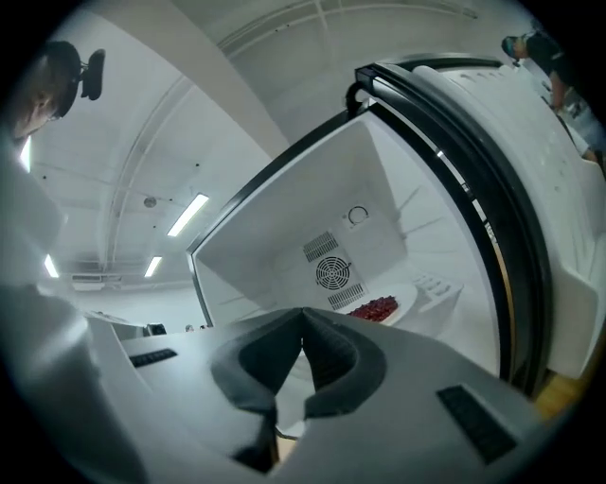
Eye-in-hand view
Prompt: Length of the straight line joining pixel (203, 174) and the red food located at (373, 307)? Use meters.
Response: approx 3.136 meters

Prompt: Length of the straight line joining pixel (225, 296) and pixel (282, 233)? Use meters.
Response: approx 0.176 meters

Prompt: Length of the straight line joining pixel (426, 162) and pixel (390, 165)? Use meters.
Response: approx 0.052 meters

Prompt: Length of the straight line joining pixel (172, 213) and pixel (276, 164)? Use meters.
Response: approx 3.726 meters

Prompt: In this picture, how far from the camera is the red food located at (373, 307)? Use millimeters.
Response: Approximately 195 millimeters.

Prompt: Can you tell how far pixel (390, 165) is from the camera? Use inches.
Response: Depth: 5.9 inches.

